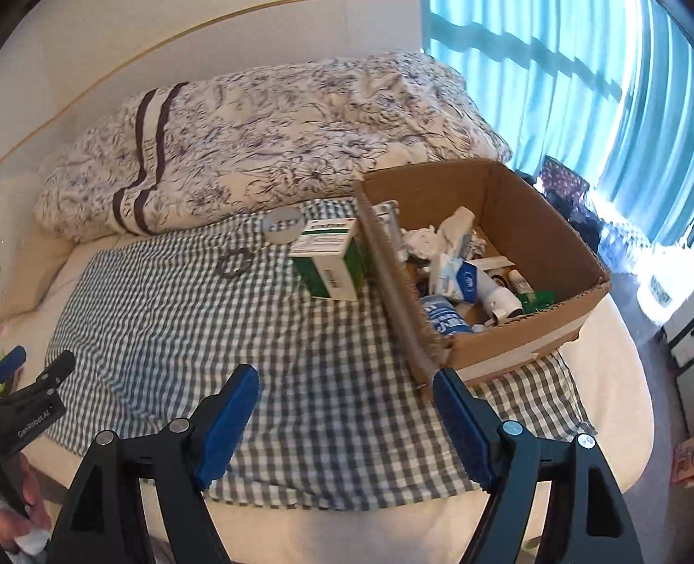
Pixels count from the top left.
Determine whether the spot at (x=437, y=119) or the spot at (x=334, y=365) is closer to the camera.

The spot at (x=334, y=365) is the nearer one.

how far away is the cardboard box at (x=572, y=242) from the camera in this shot
Report lengths in cm.

It's 26.1 centimetres away.

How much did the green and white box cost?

The photo can't show what the green and white box cost.

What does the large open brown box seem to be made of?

Cardboard

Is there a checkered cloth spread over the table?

Yes, there is.

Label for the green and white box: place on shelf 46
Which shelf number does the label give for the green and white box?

Shelf 46

